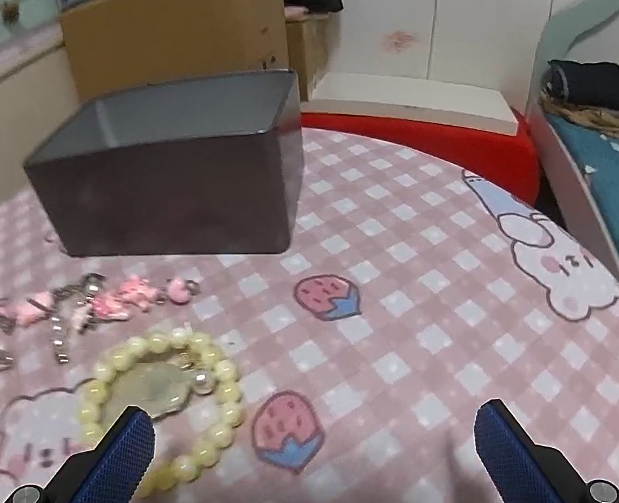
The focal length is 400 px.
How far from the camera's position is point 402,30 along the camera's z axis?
4.122ft

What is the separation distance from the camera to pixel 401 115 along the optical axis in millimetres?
1154

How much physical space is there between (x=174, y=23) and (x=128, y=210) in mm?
680

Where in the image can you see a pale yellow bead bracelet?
(167, 395)

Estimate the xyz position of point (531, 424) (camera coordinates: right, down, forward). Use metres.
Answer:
(0.087, 0.065, 0.130)

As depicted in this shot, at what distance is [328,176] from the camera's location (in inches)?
10.29

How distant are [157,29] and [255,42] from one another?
8.33 inches

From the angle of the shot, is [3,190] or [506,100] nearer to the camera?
[3,190]

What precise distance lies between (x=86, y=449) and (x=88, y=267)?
0.114 metres

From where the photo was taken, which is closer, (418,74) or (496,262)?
(496,262)

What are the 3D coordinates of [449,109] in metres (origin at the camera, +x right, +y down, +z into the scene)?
(0.419, -0.441, 1.131)

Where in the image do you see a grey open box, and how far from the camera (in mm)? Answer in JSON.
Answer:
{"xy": [174, 179], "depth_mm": 181}

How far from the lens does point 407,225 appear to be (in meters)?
0.221

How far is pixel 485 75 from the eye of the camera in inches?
50.47

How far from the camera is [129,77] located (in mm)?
794

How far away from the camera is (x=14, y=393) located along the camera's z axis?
0.494 ft

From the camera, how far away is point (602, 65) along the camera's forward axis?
0.972 meters

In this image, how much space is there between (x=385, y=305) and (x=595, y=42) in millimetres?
1504

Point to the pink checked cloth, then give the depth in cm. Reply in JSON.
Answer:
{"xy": [383, 362], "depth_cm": 15.8}

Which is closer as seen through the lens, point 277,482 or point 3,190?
point 277,482
